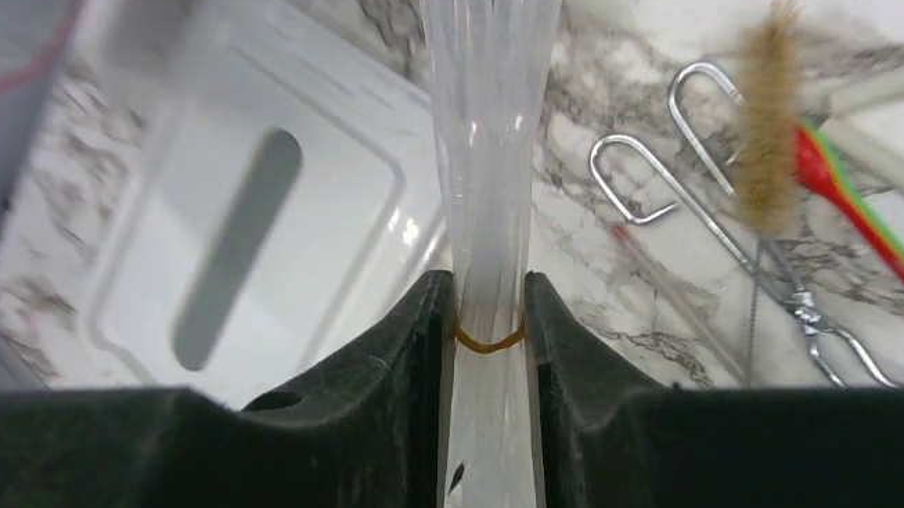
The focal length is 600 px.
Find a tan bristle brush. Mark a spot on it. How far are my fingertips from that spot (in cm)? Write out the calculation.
Where the fingertips would meet: at (489, 285), depth ≈ 14.9 cm
Tan bristle brush: at (769, 72), depth ≈ 24.6 cm
Forward = object depth - fingertip depth = 24.6 - 14.9 = 9.7 cm
Right of the fingertips ≈ 11.2 cm
Down from the fingertips ≈ -7.5 cm
Distance = √(forward² + right² + down²) = √(9.7² + 11.2² + (-7.5)²) = 16.6 cm
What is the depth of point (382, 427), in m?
0.069
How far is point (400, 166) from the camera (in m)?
0.318
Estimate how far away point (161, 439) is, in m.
0.033
